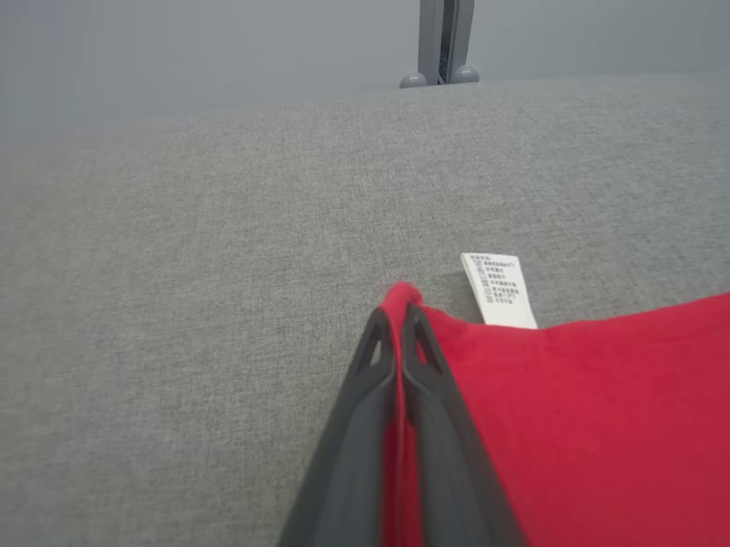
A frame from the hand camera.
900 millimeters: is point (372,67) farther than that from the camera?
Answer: no
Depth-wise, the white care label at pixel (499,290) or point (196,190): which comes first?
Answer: white care label at pixel (499,290)
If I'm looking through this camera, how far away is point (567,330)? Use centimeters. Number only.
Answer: 12.9
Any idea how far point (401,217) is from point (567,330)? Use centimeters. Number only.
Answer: 8.8
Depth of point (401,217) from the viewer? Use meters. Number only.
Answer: 0.176
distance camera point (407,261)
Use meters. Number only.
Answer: 0.158
